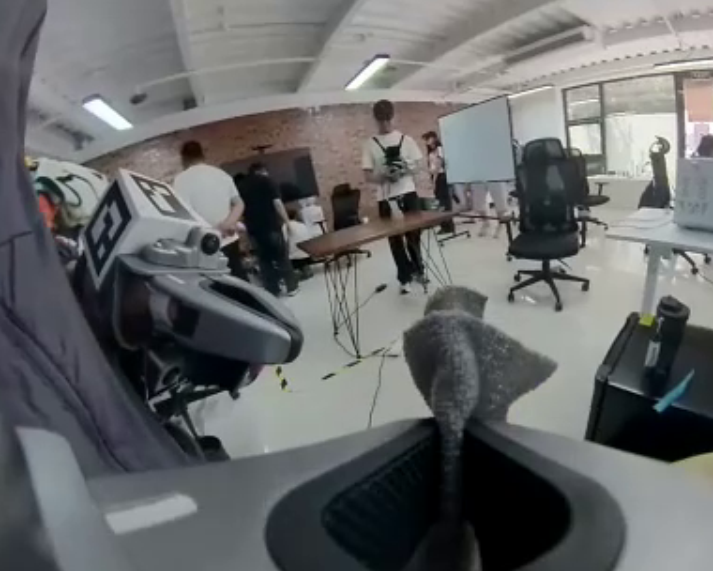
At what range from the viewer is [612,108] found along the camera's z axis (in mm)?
2700

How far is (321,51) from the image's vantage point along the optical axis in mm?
2815

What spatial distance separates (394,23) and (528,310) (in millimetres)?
3274

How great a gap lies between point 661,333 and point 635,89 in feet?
15.983

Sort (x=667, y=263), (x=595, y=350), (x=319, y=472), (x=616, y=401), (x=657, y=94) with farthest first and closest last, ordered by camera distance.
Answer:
(x=657, y=94), (x=667, y=263), (x=595, y=350), (x=616, y=401), (x=319, y=472)

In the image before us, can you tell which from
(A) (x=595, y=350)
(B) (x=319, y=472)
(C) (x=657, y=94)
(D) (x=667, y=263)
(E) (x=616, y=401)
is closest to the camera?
(B) (x=319, y=472)

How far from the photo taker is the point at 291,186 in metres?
4.224

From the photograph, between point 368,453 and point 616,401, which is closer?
point 368,453

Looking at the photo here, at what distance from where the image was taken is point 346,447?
0.267ft

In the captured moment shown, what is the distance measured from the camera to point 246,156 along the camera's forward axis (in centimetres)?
406.7

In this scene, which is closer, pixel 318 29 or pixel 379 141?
pixel 379 141

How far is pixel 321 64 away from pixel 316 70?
0.112m

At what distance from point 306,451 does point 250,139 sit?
4.752 metres

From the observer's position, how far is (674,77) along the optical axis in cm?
177.6

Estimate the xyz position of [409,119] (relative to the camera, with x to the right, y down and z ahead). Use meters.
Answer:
(0.722, -2.654, 4.105)

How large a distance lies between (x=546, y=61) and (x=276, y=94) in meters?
3.903

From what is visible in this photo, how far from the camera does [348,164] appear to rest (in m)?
4.282

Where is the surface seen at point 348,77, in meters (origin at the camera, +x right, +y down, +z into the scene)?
(-0.295, -3.032, 3.751)

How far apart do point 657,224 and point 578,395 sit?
2.873ft

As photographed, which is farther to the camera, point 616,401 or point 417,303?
point 417,303

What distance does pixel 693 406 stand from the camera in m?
0.320

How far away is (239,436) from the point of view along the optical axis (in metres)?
1.542

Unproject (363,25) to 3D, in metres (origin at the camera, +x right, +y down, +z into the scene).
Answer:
(-0.129, -2.765, 2.476)
